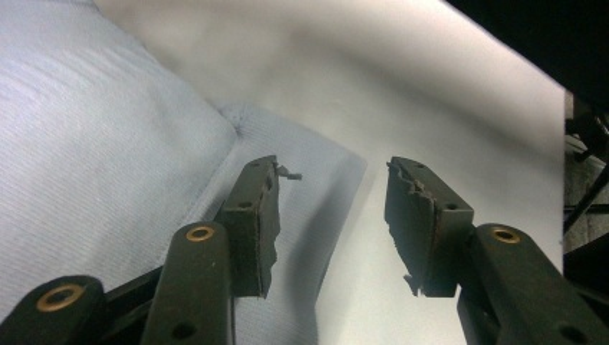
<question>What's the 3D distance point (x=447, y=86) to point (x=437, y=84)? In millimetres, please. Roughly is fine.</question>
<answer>7</answer>
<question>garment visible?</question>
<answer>Yes</answer>
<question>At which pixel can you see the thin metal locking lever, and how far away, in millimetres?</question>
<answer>Not in this picture</answer>
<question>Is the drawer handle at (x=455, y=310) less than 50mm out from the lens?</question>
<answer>Drawer handle not visible</answer>
